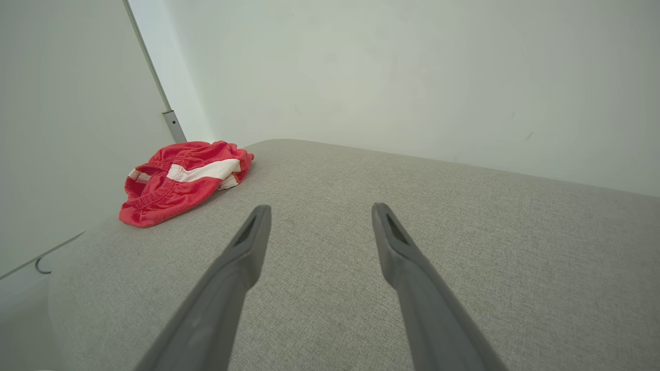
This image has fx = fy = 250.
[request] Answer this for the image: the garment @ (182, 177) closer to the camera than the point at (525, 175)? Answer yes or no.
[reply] No.
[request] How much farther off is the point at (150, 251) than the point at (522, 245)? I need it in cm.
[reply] 9.1
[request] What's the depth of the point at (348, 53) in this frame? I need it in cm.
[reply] 57.9
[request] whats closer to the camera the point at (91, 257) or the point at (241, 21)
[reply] point at (91, 257)
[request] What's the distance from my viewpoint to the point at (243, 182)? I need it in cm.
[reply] 40.2
